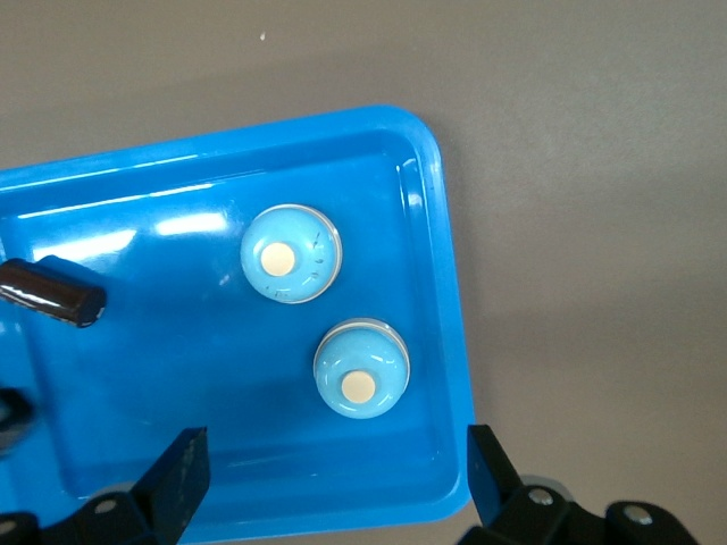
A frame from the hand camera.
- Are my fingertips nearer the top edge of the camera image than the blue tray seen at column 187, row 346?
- no
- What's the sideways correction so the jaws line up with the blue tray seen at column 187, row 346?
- left: 11.4 centimeters
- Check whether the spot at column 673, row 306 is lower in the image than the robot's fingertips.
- no
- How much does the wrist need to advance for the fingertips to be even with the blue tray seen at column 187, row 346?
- 14.8 centimeters
